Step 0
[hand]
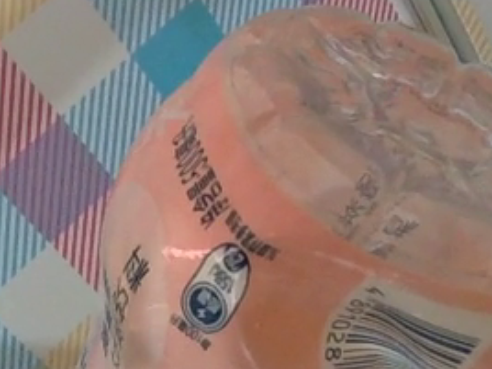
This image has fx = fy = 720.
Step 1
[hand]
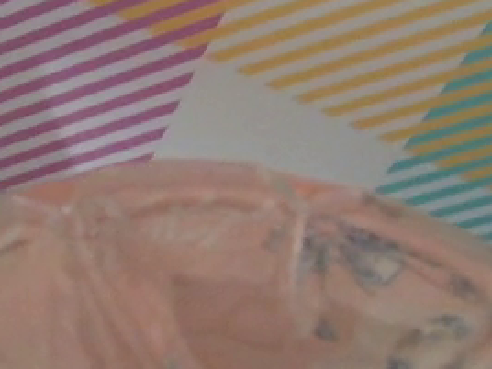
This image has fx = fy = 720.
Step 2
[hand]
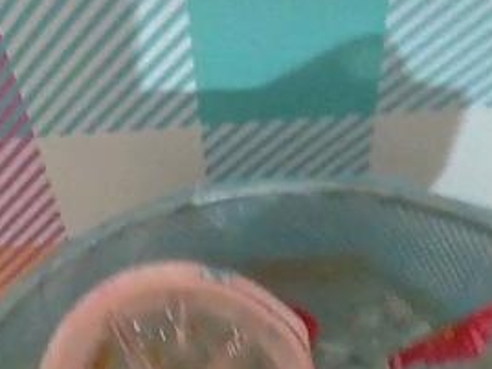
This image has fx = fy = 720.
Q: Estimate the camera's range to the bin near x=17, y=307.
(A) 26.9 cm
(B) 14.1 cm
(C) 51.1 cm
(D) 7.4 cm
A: (A)
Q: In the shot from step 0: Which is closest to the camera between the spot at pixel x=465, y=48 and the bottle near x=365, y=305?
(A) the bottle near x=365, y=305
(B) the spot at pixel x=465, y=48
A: (A)
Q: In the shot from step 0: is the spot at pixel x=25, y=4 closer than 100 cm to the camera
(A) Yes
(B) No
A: (A)
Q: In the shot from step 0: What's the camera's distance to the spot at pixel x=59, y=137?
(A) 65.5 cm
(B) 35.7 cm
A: (A)
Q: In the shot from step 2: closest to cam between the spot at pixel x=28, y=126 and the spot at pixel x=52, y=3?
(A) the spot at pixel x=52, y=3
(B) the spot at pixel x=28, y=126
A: (A)
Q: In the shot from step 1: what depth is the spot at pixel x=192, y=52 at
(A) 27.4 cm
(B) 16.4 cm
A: (A)
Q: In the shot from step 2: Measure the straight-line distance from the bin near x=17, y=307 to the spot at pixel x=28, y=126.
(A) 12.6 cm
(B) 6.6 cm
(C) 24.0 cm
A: (A)
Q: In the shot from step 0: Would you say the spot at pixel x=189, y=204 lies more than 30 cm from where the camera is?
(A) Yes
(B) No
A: (B)
